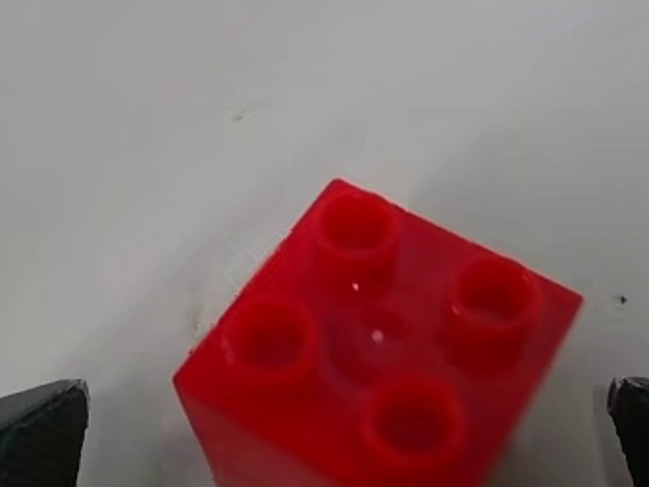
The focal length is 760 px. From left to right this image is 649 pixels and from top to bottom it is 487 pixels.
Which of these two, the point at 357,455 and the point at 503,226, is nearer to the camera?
the point at 357,455

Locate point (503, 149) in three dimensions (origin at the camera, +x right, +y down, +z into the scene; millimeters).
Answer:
(30, -15, 132)

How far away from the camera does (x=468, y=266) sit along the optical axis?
81 mm

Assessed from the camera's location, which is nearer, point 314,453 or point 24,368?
point 314,453

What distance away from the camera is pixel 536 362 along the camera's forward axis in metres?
0.08

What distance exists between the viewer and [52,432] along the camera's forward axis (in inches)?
3.24

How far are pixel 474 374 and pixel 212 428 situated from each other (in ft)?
0.09

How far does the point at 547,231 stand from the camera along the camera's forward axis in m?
0.12

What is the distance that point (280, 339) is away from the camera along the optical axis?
0.261ft

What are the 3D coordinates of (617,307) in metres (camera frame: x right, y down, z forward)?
(0.042, 0.009, 0.113)

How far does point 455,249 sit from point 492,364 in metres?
0.01

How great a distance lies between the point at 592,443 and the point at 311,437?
0.154 feet

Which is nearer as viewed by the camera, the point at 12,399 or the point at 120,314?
the point at 12,399

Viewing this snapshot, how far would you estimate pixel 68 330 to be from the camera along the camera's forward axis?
11.3 centimetres

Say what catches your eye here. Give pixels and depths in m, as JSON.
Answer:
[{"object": "red cube", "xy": [376, 382], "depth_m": 0.077}]

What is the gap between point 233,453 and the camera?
3.24 inches

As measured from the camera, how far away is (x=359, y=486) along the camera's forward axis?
0.07m
